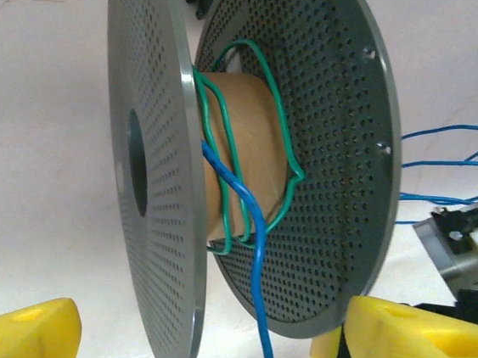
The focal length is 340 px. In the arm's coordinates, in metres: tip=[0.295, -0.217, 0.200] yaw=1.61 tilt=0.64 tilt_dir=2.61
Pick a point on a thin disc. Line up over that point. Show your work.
Thin disc: at (317, 34)
Going straight down, the gripper lands at: (210, 313)
Gap right in the image: about 0.046 m
Gap up in the image: about 0.094 m
Image right, in the arm's axes = (cos(yaw), sin(yaw)) = (cos(1.61), sin(1.61)) = (-0.039, 0.999)
Image up, in the arm's axes = (-sin(yaw), cos(yaw)) = (-0.999, -0.039)
Move = gap right * image right + gap up * image up = 0.046 * (-0.039, 0.999) + 0.094 * (-0.999, -0.039) = (-0.096, 0.042) m
Goal = tip + move = (0.295, -0.217) + (-0.096, 0.042) = (0.199, -0.175) m
Length of the move = sqrt((-0.096)^2 + 0.042^2) = 0.105 m
Lined up to begin with (within 0.02 m)? 0.105 >= 0.02, so no
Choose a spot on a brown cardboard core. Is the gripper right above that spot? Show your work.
Brown cardboard core: at (249, 97)
Going straight down, the gripper lands at: (210, 313)
Gap right in the image: about 0.034 m
Gap up in the image: about 0.080 m
Image right, in the arm's axes = (cos(yaw), sin(yaw)) = (cos(1.61), sin(1.61)) = (-0.039, 0.999)
Image up, in the arm's axes = (-sin(yaw), cos(yaw)) = (-0.999, -0.039)
Move = gap right * image right + gap up * image up = 0.034 * (-0.039, 0.999) + 0.080 * (-0.999, -0.039) = (-0.081, 0.031) m
Goal = tip + move = (0.295, -0.217) + (-0.081, 0.031) = (0.214, -0.186) m
Length of the move = sqrt((-0.081)^2 + 0.031^2) = 0.087 m
Lined up (within 0.02 m)? 0.087 >= 0.02, so no
